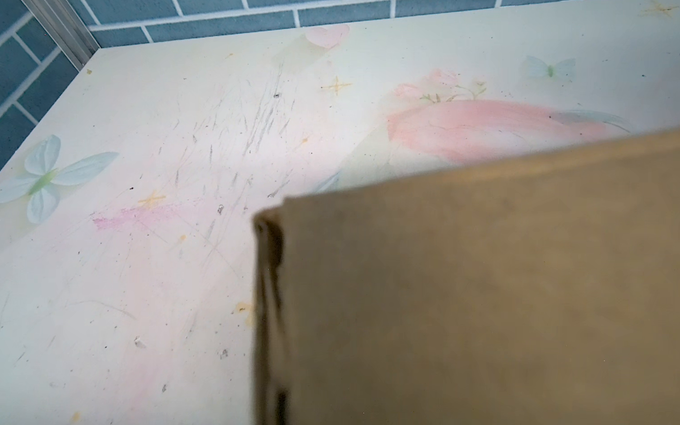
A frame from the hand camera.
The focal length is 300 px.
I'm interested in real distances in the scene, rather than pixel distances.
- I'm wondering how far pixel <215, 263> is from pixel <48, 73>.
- 16.7 in
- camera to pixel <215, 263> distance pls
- 8.4 in
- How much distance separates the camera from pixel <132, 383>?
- 6.8 in
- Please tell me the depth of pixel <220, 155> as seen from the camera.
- 10.9 in
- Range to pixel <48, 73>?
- 16.2 in
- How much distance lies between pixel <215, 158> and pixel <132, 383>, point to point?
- 6.9 in
